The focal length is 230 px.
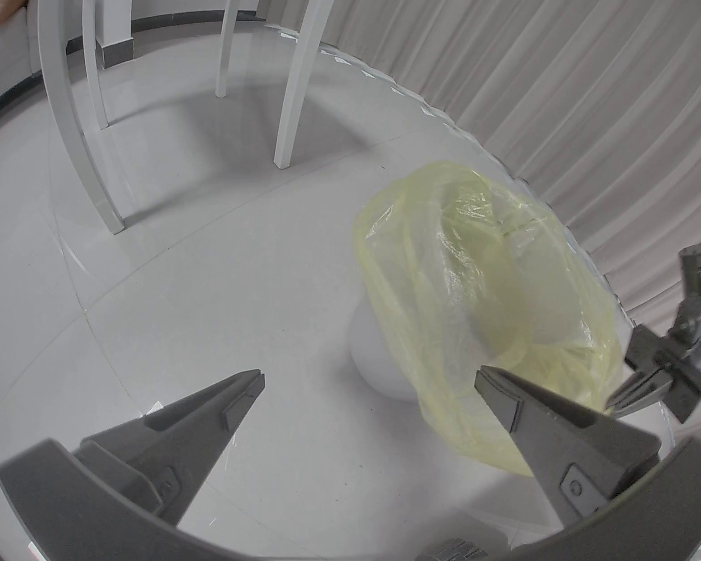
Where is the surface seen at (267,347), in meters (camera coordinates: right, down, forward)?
(-0.110, 0.090, 0.299)

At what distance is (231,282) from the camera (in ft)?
1.042

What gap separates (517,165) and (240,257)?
130.3cm

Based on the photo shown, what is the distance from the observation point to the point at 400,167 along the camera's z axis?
0.609 m

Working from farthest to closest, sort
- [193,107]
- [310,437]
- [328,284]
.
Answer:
[193,107] > [328,284] > [310,437]

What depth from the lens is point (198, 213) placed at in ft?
1.123

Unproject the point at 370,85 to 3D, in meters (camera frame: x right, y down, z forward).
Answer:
(0.087, -0.954, 0.914)

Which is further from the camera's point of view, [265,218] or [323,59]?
[323,59]

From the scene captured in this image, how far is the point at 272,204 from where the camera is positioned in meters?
0.402

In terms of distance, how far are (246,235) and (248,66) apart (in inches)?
32.87

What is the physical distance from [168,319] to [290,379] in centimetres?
18.0

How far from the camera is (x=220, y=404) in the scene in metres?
0.070

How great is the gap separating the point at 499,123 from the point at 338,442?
136.4cm

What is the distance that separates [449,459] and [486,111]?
54.37 inches

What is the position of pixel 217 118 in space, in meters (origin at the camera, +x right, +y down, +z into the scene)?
(-0.340, -0.397, 0.458)

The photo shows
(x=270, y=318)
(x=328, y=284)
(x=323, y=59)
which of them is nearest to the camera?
(x=270, y=318)

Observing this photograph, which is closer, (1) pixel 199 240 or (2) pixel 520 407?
(2) pixel 520 407

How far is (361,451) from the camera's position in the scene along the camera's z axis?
275 millimetres

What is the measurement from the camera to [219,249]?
33.1cm

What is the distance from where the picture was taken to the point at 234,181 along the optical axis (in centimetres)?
39.4

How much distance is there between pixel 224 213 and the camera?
0.360m

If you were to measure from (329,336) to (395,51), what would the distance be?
1.492 meters

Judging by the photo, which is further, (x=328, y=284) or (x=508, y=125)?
(x=508, y=125)
